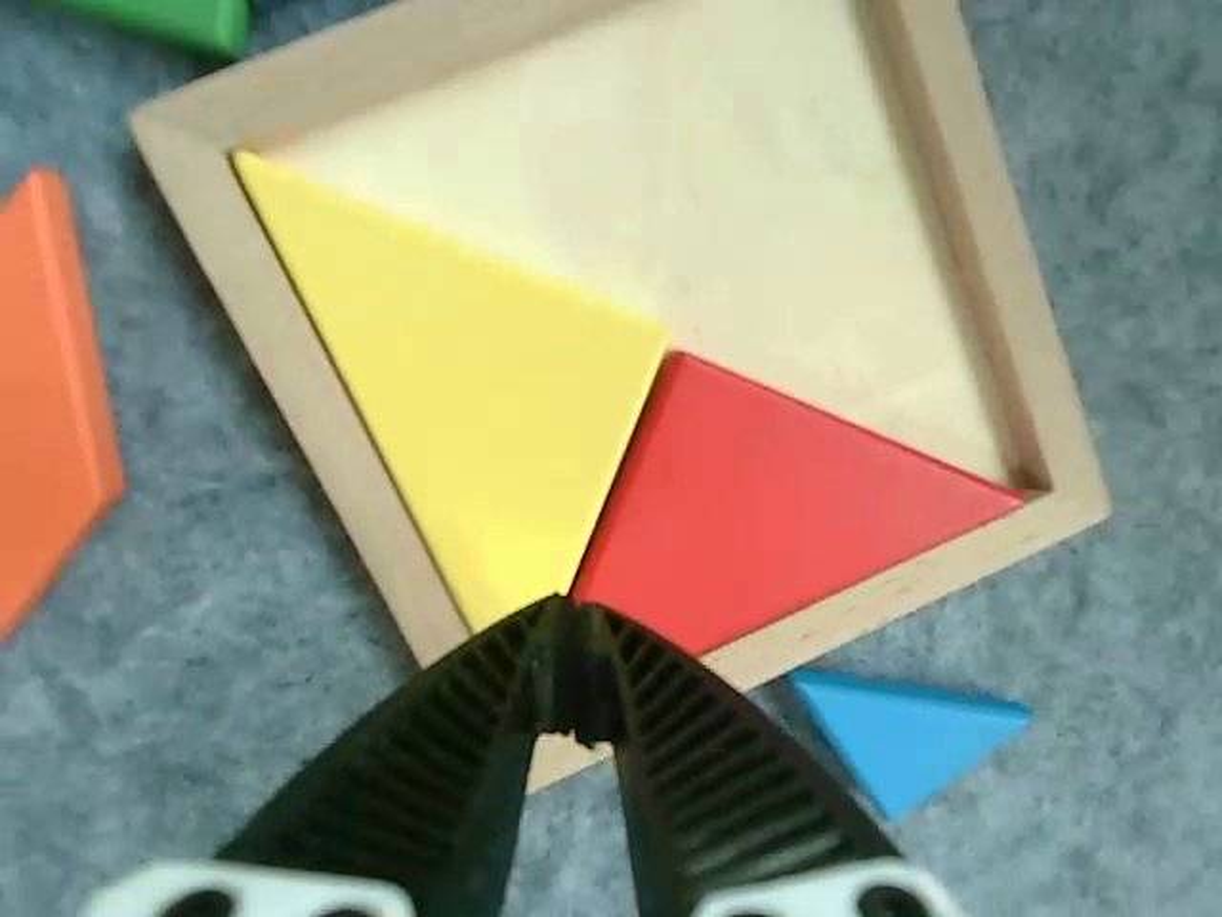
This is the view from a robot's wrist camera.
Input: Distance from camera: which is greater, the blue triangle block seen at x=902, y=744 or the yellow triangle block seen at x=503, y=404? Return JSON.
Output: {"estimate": "blue triangle block"}
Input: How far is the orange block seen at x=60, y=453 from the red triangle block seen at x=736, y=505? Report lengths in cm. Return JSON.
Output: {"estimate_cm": 10.2}
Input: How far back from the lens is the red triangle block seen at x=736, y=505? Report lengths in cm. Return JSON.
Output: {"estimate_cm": 14.2}
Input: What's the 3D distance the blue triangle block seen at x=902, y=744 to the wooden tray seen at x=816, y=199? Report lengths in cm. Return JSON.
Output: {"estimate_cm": 9.6}
